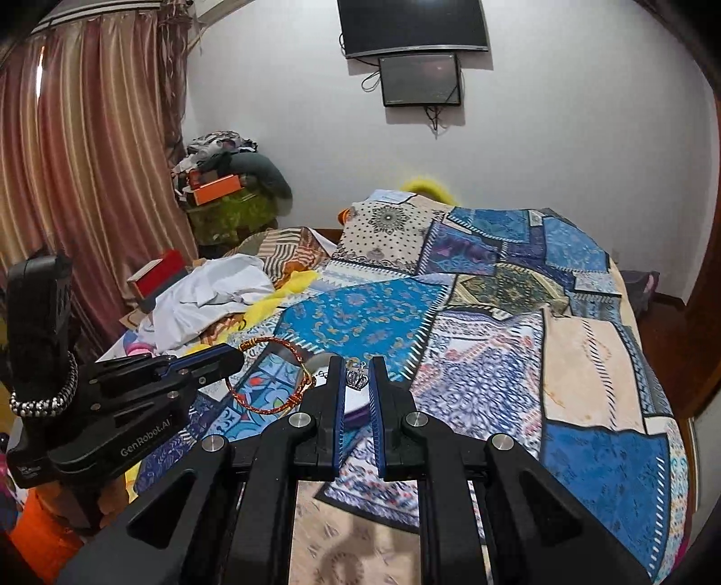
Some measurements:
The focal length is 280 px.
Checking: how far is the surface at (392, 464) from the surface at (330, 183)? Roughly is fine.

173 centimeters.

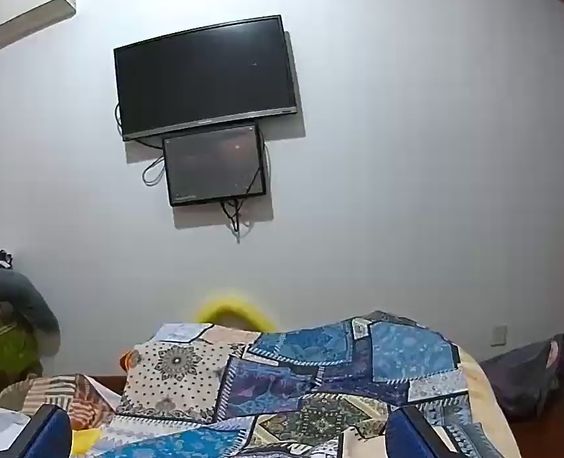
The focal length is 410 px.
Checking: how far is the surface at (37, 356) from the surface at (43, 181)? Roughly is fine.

89 centimeters.

